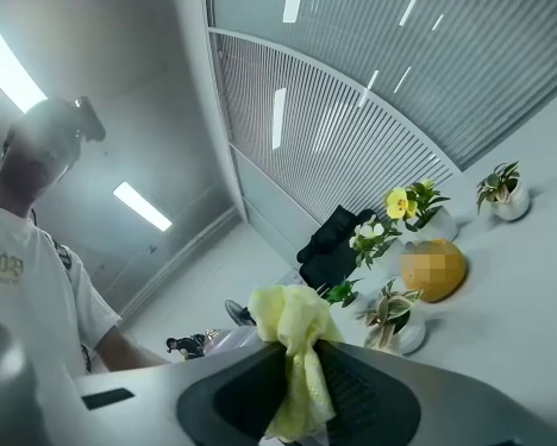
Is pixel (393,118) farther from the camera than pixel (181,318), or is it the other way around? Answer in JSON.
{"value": "pixel (181,318)"}
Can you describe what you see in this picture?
Your gripper has a yellow cloth at its fingers over a white surface with small potted plants and a round orange-yellow object, while a person in a white T-shirt stands to the left in a room with bright ceiling lights.
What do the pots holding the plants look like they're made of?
White ceramic or plastic
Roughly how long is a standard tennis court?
A standard tennis court is about 24 metres long.
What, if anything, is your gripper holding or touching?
A crumpled yellow cloth
